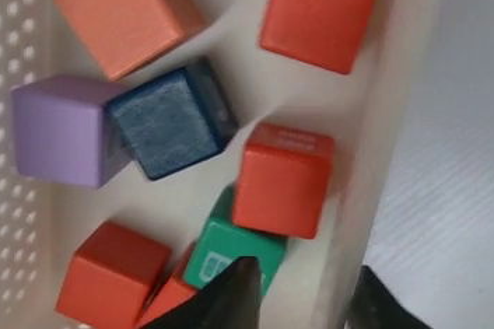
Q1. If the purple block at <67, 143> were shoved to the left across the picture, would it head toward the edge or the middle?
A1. the edge

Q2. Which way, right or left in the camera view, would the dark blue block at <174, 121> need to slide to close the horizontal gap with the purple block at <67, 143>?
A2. left

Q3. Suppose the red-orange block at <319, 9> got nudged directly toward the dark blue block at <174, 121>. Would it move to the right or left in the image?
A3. left

